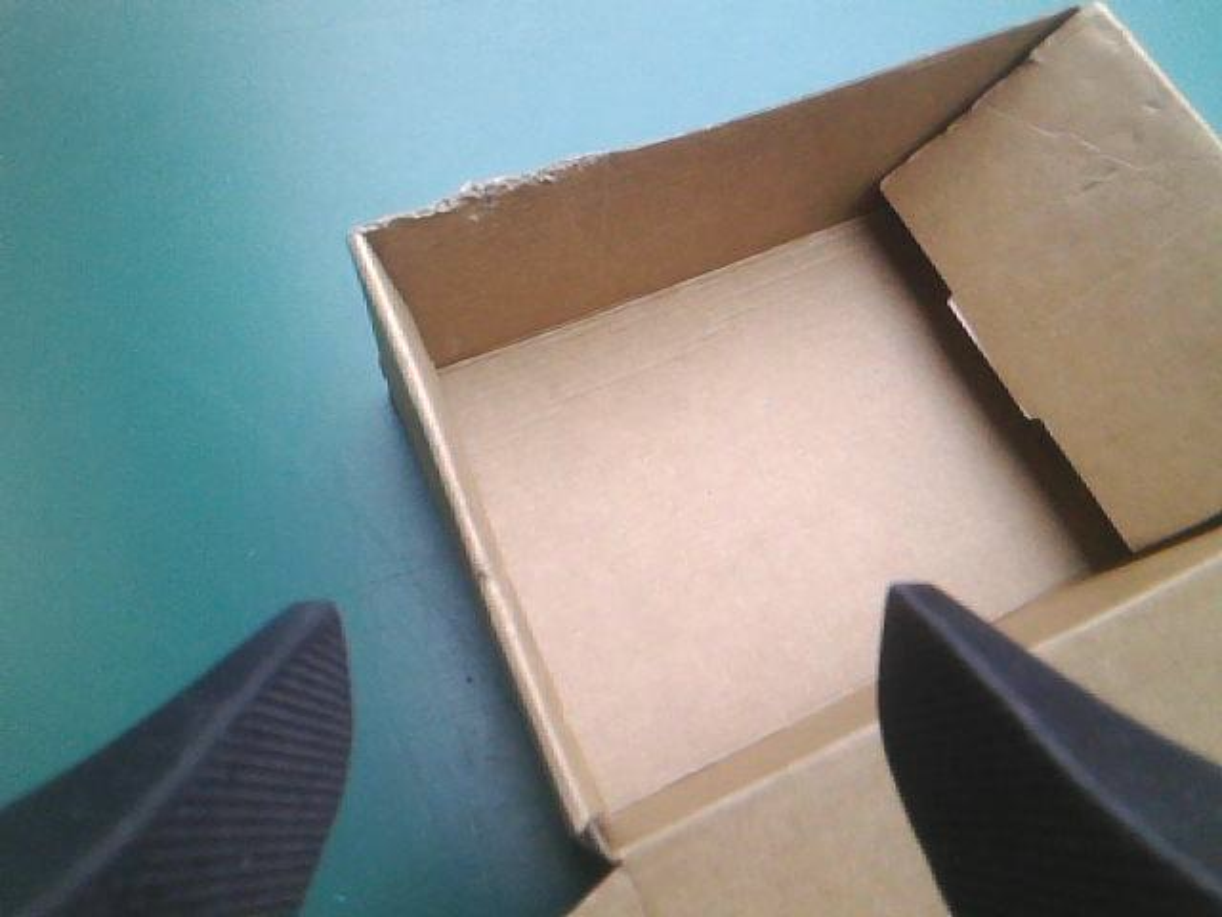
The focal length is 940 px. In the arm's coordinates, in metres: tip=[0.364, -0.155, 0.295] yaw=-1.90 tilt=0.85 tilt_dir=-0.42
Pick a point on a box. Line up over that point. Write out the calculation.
Box: pixel (718, 390)
Going straight down, the gripper lands at: (542, 814)
Error right in the image ≈ 0.071 m
Error up in the image ≈ 0.160 m
Image right, in the arm's axes = (cos(yaw), sin(yaw)) = (cos(-1.90), sin(-1.90)) = (-0.323, -0.946)
Image up, in the arm's axes = (-sin(yaw), cos(yaw)) = (0.946, -0.323)
Move = error right × image right + error up × image up = 0.071 × (-0.323, -0.946) + 0.160 × (0.946, -0.323) = (0.128, -0.119) m
Goal = tip + move = (0.364, -0.155) + (0.128, -0.119) = (0.492, -0.274) m
Distance to move = √(0.128² + (-0.119)²) = 0.175 m
Lined up before the move (within 0.02 m)? 0.175 ≥ 0.02, so no
